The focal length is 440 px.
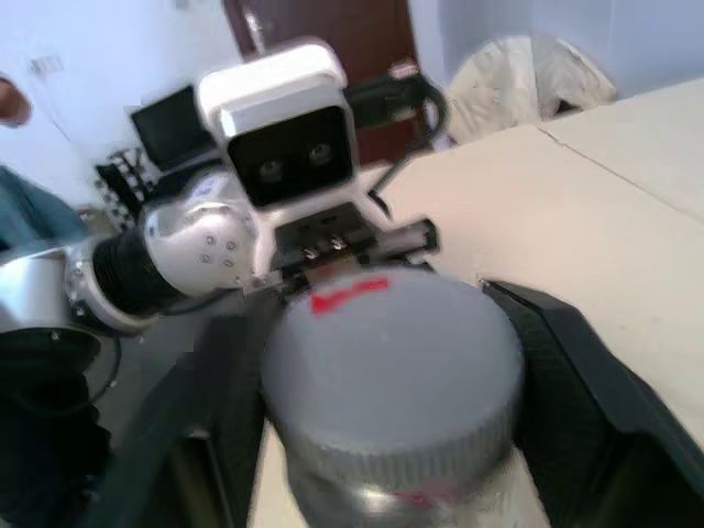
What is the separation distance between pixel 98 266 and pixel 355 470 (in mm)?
236

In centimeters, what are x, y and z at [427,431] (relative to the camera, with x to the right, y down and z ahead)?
(1.2, 2.5, 6.5)

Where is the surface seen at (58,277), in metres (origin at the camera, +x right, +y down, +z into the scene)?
(-0.171, 0.008, 0.256)

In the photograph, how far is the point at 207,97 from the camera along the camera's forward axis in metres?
0.132

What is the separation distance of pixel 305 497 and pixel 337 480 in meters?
0.013

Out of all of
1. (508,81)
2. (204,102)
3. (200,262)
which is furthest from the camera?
(508,81)

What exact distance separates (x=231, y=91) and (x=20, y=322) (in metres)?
0.206

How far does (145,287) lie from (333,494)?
8.52 inches

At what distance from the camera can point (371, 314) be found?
0.085m

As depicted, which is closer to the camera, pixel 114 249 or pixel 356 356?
pixel 356 356

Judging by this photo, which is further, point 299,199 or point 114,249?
point 114,249

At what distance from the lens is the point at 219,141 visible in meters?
0.139

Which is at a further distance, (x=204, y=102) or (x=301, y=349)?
(x=204, y=102)

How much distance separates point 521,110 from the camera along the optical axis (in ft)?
3.603

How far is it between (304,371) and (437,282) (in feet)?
0.109

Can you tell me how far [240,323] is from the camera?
0.080 metres

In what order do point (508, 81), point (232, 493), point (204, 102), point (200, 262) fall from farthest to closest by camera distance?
point (508, 81) > point (200, 262) > point (204, 102) > point (232, 493)

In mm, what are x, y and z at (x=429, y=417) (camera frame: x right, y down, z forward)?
(13, 24, 67)

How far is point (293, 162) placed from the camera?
0.154 metres

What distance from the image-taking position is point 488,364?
0.073 m

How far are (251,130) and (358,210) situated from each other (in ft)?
0.181

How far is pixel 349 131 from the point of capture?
150 millimetres

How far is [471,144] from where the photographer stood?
609 mm
